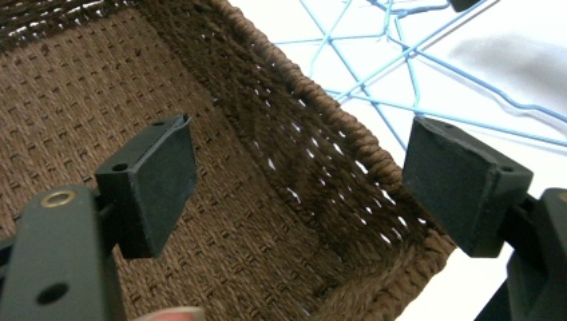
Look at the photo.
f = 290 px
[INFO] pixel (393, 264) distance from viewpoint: 117 millimeters
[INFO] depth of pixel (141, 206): 72 millimeters
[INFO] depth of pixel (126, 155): 75 millimeters
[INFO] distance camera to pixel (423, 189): 91 millimeters
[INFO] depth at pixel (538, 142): 281 millimeters
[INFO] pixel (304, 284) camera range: 197 millimeters
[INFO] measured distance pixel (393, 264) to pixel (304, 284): 95 millimeters
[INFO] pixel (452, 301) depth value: 203 millimeters
